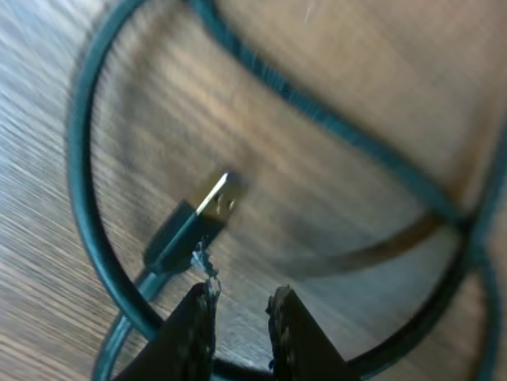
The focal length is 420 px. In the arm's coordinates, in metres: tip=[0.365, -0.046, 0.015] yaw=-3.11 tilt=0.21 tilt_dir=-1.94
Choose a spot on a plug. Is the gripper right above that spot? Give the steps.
Plug: pixel (194, 224)
Spot straight below the gripper: (238, 249)
Offset right in the picture ≈ -0.013 m
Offset up in the picture ≈ 0.009 m
Picture right, in the arm's axes = (cos(yaw), sin(yaw)) = (cos(-3.11), sin(-3.11)) = (-1.000, -0.032)
Picture up, in the arm's axes = (-sin(yaw), cos(yaw)) = (0.032, -1.000)
Move = offset right × picture right + offset up × picture up = -0.013 × (-1.000, -0.032) + 0.009 × (0.032, -1.000) = (0.013, -0.009) m
New position = tip + move = (0.365, -0.046) + (0.013, -0.009) = (0.378, -0.055) m
Distance to move = √(0.013² + (-0.009)²) = 0.016 m
Lined up (within 0.02 m)? 0.016 < 0.02, so yes
